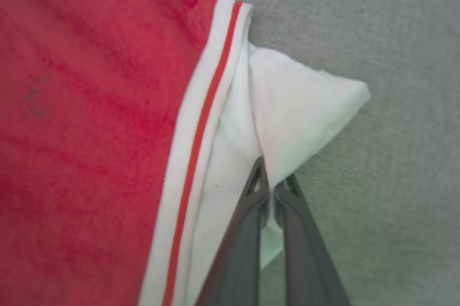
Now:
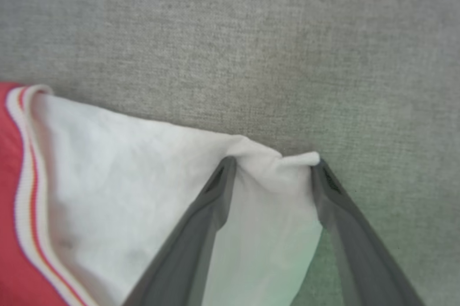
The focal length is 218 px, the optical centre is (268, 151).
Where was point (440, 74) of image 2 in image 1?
[416, 61]
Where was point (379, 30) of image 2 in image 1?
[379, 23]
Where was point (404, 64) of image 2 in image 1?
[393, 48]
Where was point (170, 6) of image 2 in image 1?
out of view
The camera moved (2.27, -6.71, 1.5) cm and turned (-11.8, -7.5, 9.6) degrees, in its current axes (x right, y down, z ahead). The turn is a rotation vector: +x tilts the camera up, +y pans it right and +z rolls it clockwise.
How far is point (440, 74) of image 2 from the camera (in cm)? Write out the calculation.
Same point in image 1: (416, 61)
Lens distortion: too large to triangulate
Estimated depth ≈ 9.6 cm
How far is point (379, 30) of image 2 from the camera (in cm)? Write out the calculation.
Same point in image 1: (379, 23)
Lens distortion: small
With the camera's turn undone = (379, 23) rotated by (11.8, 7.5, -9.6) degrees = (409, -88)
Shift in y = -88 - 30 = -118 px
Pixels from centre = -88 - 151 = -239 px
Depth = (focal length · move down - pixels from centre · move ahead) / shift = (218 · (-6.71) - (-239) · 1.5) / (-118) = (-1462.78 - (-358.5)) / (-118) = -1104.28 / (-118) = 9.4 cm
